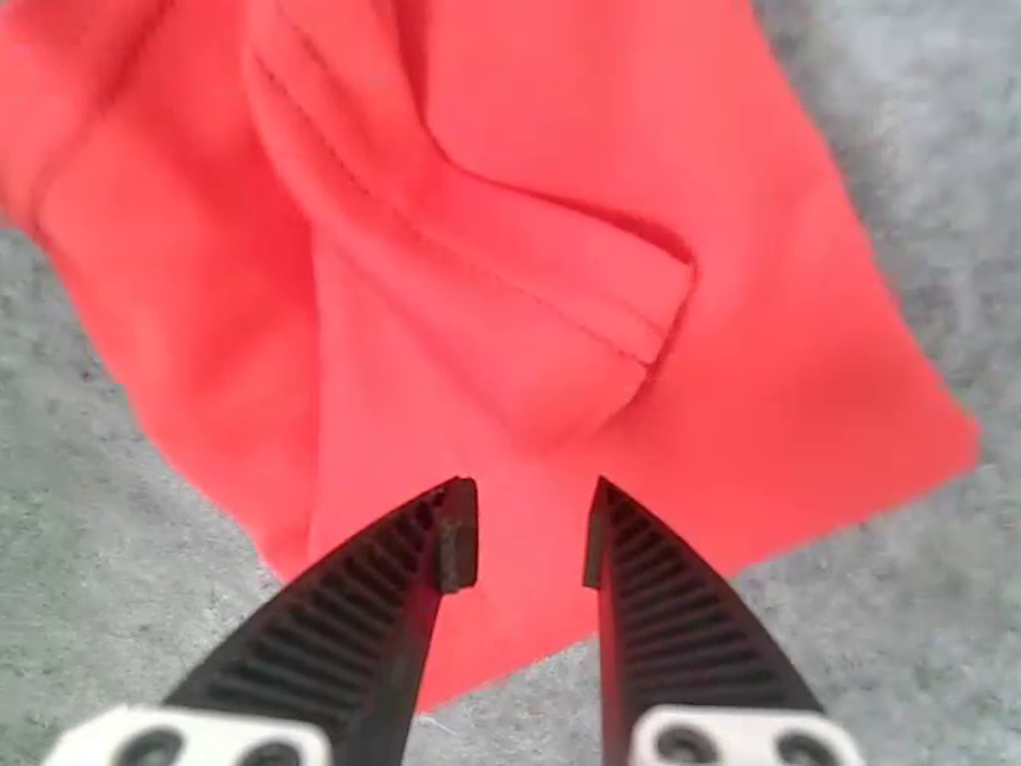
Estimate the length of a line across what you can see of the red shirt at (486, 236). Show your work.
Real span ≈ 16.4 cm
Edge pixels: (138, 422), (784, 77)
Span in pixels = sqrt((784 - 138)^2 + (422 - 77)^2) = 732 px
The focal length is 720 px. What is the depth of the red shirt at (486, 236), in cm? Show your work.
Distance = focal length * real span / span in pixels = 720 * 16.4 / 732 = 16.1 cm
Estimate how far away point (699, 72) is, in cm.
13.7
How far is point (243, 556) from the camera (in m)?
0.198
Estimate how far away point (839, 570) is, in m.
0.192
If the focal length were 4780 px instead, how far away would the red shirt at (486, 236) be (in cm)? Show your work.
Distance = focal length * real span / span in pixels = 4780 * 16.4 / 732 = 107.1 cm
